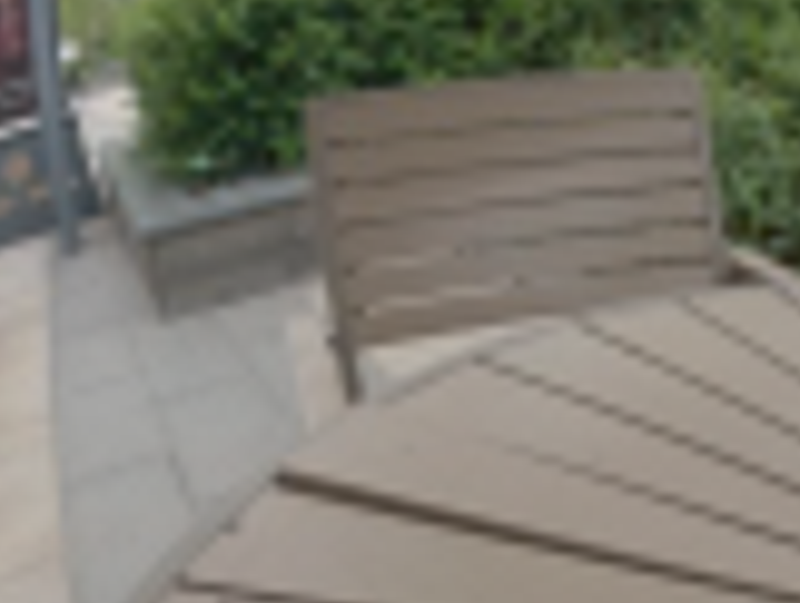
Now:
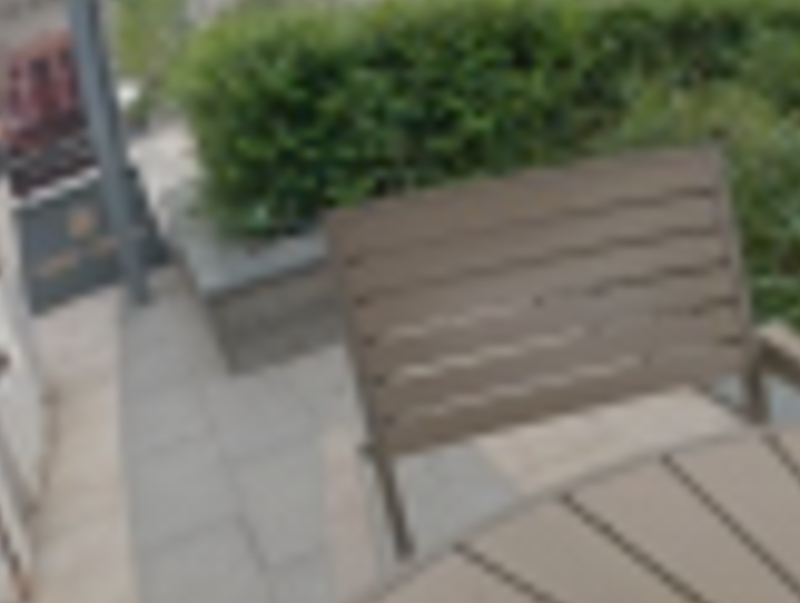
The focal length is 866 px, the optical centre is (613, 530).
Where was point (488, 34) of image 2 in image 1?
out of view
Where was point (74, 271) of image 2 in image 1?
[7, 219]
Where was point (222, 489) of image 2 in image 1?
[149, 427]
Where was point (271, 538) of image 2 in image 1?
[199, 474]
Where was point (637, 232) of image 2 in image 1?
[615, 145]
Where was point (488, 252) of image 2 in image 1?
[468, 151]
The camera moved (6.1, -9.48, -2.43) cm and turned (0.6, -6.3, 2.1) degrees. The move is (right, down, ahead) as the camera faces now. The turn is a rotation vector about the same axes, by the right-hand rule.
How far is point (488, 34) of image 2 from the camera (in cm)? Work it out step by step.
Same point in image 1: out of view, so can't triangulate
Depth ~ 287.3 cm
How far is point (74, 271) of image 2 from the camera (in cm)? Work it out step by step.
Same point in image 1: (7, 219)
Lens distortion: too large to triangulate
Depth ~ 395.9 cm
